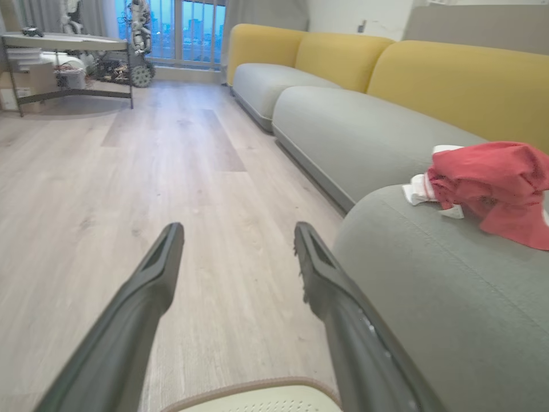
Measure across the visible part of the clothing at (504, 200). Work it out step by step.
Actual size ≈ 14.6 cm
Edge pixels: (493, 234), (524, 143)
Size in pixels = √((524 - 493)² + (234 - 143)²) = 96 px
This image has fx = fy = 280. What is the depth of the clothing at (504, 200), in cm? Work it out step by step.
Depth = focal length · actual size / size in pixels = 280 · 14.6 / 96 = 42.6 cm
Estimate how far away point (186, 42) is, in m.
3.473
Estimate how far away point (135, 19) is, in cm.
270.5
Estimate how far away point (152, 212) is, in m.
1.008
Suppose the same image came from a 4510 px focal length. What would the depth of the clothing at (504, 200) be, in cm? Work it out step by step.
Depth = focal length · actual size / size in pixels = 4510 · 14.6 / 96 = 685.9 cm
